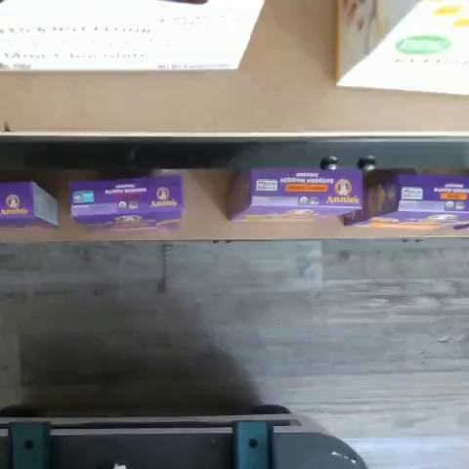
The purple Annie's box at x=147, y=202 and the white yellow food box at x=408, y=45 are 510 mm apart.
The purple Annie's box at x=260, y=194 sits 716 mm from the camera.
